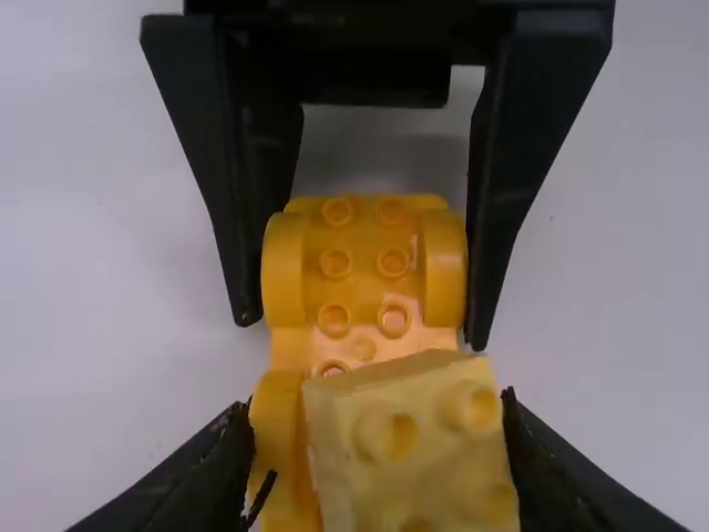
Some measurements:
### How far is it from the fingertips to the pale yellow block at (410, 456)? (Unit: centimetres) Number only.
1.9

